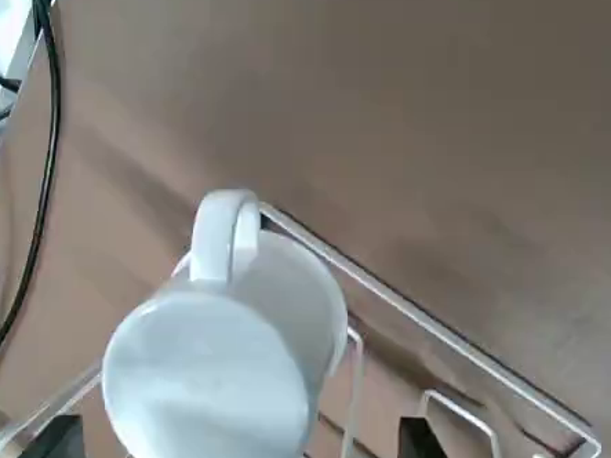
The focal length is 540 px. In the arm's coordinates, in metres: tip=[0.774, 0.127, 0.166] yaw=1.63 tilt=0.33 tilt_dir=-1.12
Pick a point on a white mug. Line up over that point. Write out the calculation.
White mug: at (222, 375)
Where the gripper would land: (244, 425)
Offset right in the picture ≈ -0.006 m
Offset up in the picture ≈ 0.015 m
Picture right, in the arm's axes = (cos(yaw), sin(yaw)) = (cos(1.63), sin(1.63)) = (-0.059, 0.998)
Picture up, in the arm's axes = (-sin(yaw), cos(yaw)) = (-0.998, -0.059)
Move = offset right × picture right + offset up × picture up = -0.006 × (-0.059, 0.998) + 0.015 × (-0.998, -0.059) = (-0.015, -0.007) m
New position = tip + move = (0.774, 0.127) + (-0.015, -0.007) = (0.759, 0.120) m
Length of the move = √((-0.015)² + (-0.007)²) = 0.017 m
Lined up before the move (within 0.02 m)? 0.017 < 0.02, so yes
